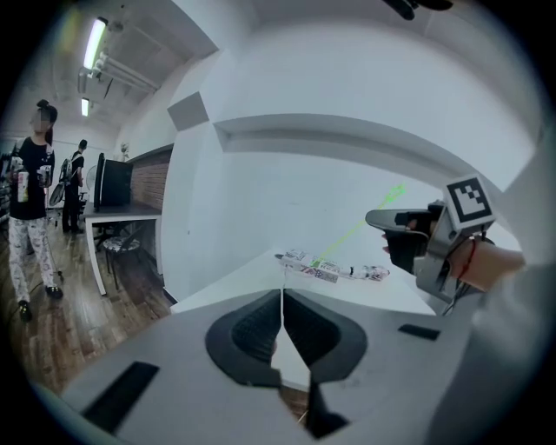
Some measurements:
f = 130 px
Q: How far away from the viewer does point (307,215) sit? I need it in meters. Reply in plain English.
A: Point (307,215) is at a depth of 0.703 m.
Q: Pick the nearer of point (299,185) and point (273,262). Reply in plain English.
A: Measured from the camera, the closer of point (299,185) and point (273,262) is point (273,262).
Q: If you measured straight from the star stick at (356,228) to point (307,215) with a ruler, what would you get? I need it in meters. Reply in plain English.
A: A string stretched from the star stick at (356,228) to point (307,215) would measure 0.268 m.
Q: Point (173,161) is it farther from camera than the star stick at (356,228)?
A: yes
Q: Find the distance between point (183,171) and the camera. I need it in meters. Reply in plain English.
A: The depth of point (183,171) is 0.744 m.
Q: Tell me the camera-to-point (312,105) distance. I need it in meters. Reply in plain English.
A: Point (312,105) appears at a camera distance of 0.502 m.
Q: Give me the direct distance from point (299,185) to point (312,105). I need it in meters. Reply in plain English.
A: The direct distance between point (299,185) and point (312,105) works out to 0.420 m.
